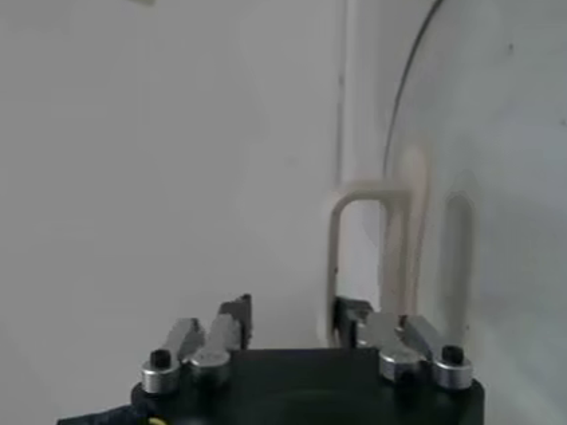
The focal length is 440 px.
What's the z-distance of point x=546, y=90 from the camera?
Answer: Its depth is about 0.151 m.
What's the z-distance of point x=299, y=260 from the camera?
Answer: Its depth is about 0.629 m.
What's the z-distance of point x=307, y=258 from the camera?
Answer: Its depth is about 0.627 m.
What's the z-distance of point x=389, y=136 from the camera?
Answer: Its depth is about 0.325 m.
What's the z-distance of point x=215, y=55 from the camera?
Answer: Its depth is about 0.567 m.
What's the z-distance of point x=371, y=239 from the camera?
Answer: Its depth is about 0.405 m.
